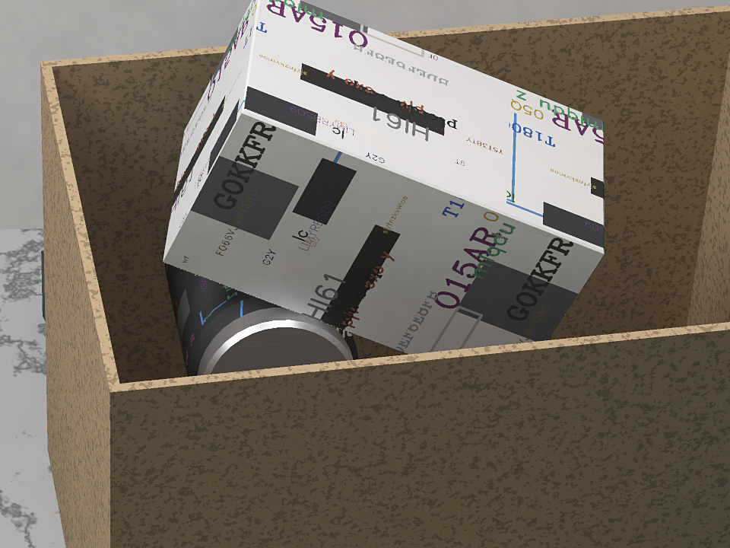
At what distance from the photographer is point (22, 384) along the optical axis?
147.6cm

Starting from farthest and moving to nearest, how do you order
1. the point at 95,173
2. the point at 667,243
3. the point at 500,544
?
the point at 667,243 → the point at 95,173 → the point at 500,544

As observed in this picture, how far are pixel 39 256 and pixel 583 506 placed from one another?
0.399 metres

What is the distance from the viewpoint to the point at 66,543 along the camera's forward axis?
1.393 meters

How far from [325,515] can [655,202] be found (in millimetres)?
273

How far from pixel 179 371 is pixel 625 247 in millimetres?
207

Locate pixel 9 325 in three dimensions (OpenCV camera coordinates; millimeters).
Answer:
(-168, 24, 1506)

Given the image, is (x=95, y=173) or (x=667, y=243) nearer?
(x=95, y=173)

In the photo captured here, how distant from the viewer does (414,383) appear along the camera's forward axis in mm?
1182

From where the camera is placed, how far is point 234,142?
3.905 ft

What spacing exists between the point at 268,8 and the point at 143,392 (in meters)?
0.171

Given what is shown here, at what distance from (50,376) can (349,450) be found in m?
0.236

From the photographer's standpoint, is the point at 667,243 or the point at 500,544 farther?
the point at 667,243

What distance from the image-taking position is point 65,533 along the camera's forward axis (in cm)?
139.2

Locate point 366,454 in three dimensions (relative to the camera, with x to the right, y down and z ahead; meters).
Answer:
(0.000, 0.068, 1.201)

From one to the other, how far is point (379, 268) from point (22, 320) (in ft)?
1.087

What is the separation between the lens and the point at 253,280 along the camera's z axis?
4.042 ft

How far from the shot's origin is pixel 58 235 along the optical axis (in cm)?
129.5

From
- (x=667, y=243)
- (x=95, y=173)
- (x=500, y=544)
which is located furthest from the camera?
(x=667, y=243)

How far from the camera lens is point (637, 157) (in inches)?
54.94

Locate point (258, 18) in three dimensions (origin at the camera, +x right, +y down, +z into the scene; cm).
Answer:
(-4.1, -9.8, 122.8)

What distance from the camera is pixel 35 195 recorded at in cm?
178.0
